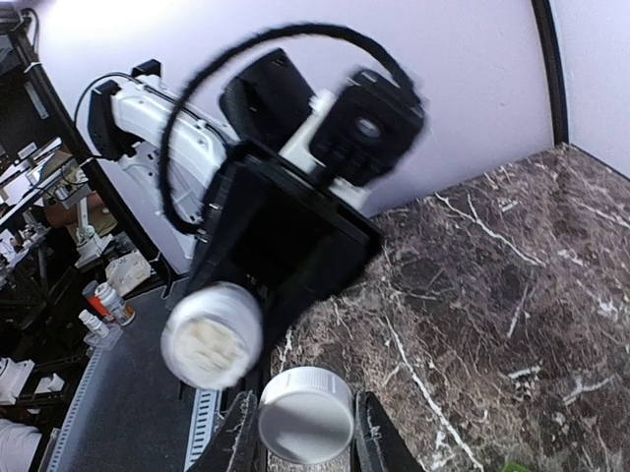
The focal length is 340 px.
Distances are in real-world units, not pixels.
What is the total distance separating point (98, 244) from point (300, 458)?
1.373 m

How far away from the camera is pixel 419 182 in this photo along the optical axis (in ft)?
2.173

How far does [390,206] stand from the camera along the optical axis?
680 mm

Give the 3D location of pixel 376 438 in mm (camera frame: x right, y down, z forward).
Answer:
(16, 47, 68)

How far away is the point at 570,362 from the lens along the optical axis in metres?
0.279

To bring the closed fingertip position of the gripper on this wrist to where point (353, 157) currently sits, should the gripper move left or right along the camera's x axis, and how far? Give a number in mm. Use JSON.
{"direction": "right", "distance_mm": 20}

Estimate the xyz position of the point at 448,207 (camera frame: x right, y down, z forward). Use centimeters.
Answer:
(26.6, -5.4, 59.0)

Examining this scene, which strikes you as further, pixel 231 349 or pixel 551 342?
pixel 551 342

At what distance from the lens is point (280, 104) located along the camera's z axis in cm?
22.1

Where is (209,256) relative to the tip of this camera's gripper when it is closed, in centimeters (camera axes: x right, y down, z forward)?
(-4.0, -4.4, 4.2)

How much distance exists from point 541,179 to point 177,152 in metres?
0.620

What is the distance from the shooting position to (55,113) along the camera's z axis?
54.7cm

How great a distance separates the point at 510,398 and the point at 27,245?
12.750ft

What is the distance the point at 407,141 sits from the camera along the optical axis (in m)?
0.119

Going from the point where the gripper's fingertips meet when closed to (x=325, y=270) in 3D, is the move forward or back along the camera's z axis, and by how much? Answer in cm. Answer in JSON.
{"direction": "forward", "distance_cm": 6.1}

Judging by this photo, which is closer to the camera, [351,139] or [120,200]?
[351,139]

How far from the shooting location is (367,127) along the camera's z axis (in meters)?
0.122

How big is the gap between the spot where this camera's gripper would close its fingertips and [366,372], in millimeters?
338

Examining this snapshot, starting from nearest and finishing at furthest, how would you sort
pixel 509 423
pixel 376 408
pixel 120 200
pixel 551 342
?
pixel 376 408 < pixel 509 423 < pixel 551 342 < pixel 120 200

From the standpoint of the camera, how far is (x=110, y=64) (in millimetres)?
523

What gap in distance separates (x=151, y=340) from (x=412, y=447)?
551 millimetres

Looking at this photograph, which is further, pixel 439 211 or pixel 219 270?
pixel 439 211

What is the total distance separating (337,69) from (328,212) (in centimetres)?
49.4

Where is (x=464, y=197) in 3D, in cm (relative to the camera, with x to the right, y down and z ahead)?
(30.3, -7.6, 59.4)

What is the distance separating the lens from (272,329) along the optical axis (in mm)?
137

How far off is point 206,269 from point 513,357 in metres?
0.362

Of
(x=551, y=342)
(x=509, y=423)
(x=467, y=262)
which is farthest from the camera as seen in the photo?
(x=467, y=262)
